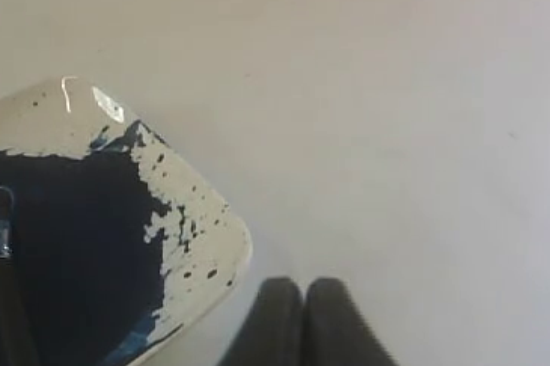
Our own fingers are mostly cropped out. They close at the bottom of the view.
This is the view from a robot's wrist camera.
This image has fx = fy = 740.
TCP lateral offset to the dish located at (213, 238): 3.5 centimeters to the left.
the brush located at (12, 329) offset from gripper (L/R): 12.2 centimeters to the left.
